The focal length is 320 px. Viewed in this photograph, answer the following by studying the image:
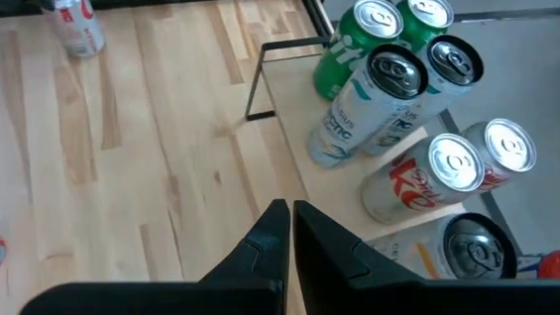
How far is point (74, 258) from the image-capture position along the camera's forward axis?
41.6 cm

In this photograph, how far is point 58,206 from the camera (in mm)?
436

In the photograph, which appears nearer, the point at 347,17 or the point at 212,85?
the point at 347,17

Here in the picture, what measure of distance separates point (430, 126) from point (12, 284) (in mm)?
1796

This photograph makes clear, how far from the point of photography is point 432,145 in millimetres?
287

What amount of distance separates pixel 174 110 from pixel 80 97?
149mm

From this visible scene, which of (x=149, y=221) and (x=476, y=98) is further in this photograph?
(x=476, y=98)

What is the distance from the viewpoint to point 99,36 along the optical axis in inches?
20.44

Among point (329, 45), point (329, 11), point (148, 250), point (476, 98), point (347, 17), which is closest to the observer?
point (347, 17)

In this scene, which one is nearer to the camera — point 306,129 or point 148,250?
point 306,129

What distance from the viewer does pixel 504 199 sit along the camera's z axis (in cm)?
166.1

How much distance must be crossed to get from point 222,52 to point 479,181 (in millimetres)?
474

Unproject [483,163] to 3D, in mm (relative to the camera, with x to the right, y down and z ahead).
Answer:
(182, 6, 294)

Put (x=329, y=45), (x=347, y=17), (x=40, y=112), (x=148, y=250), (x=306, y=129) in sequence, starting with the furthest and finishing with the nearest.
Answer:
(x=40, y=112) > (x=148, y=250) > (x=306, y=129) > (x=329, y=45) > (x=347, y=17)

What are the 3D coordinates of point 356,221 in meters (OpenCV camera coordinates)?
(0.088, 0.074, 0.374)

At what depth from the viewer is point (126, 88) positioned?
1.727 feet

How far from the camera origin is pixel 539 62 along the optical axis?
7.005 ft

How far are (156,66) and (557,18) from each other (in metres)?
2.96

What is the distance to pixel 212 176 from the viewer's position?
504mm

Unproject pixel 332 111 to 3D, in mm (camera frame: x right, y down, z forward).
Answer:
(51, -45, 318)

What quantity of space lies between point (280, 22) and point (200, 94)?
241 millimetres

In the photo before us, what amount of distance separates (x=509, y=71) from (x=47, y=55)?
2.40 meters

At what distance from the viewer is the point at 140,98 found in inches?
20.72
